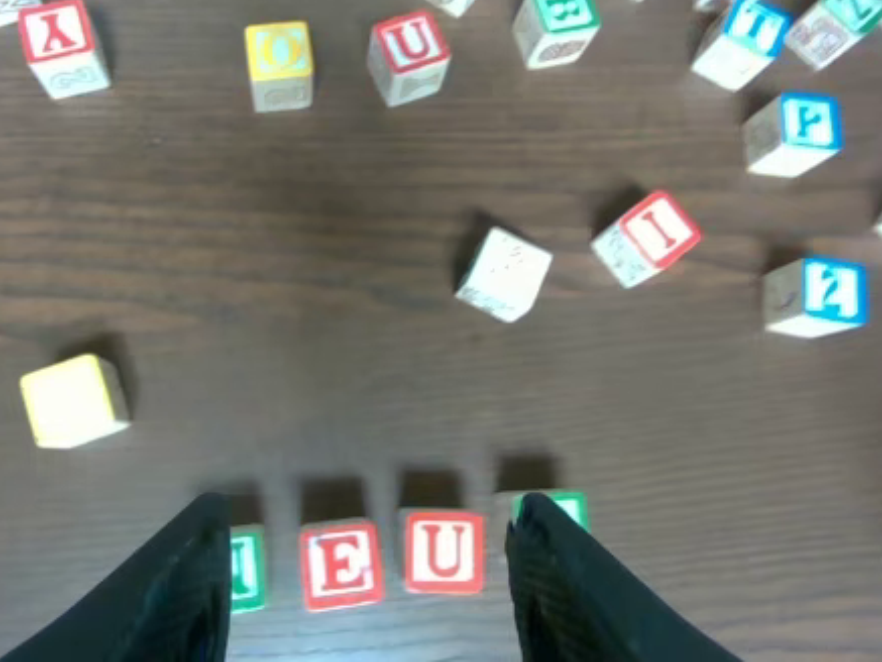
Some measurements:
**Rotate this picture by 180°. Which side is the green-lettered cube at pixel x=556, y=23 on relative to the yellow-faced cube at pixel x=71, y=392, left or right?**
left

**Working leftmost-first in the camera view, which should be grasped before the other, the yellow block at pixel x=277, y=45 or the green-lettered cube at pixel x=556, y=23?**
the yellow block

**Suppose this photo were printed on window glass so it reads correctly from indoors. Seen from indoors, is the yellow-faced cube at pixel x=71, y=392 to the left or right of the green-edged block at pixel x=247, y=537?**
left

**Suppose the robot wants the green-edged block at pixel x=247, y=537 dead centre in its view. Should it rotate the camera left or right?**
left

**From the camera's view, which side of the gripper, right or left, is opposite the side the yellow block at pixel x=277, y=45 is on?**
right

